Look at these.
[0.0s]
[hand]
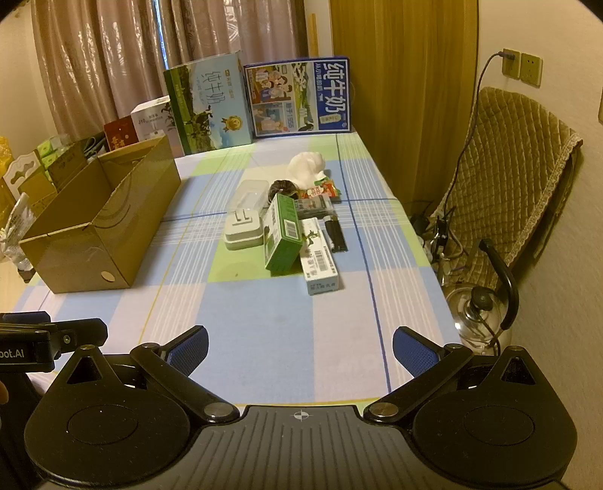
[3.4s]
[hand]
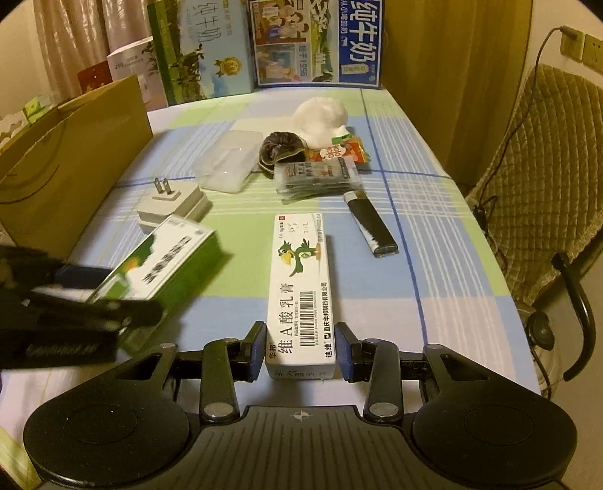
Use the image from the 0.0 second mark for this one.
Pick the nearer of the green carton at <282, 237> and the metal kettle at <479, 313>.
The green carton is nearer.

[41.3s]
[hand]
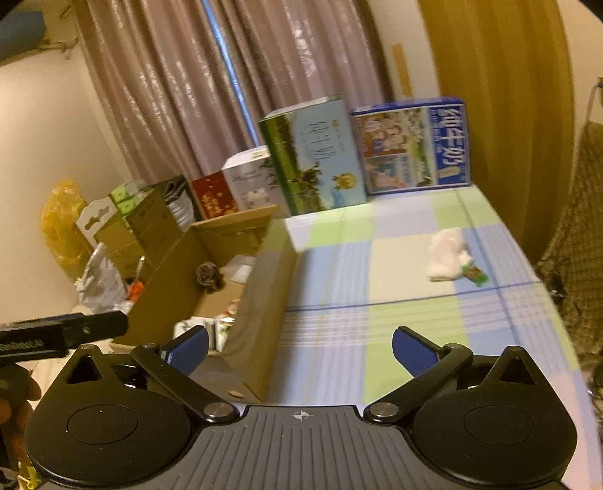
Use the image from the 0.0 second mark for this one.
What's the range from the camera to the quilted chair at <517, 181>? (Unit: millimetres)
Around 562 mm.

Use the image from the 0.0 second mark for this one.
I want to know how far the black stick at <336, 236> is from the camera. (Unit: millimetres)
Its depth is about 423 mm.

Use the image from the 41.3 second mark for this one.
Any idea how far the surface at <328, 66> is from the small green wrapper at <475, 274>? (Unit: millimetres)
I'd say 1351 mm.

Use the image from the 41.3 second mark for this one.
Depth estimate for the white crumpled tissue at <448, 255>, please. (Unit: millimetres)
Its depth is about 428 mm.

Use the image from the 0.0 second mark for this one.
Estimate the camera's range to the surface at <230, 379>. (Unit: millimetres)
Roughly 277 mm from the viewpoint.

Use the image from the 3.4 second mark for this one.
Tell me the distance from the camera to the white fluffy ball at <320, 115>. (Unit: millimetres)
About 330 mm.

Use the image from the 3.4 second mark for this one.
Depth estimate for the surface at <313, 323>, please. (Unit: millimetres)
Around 145 mm.

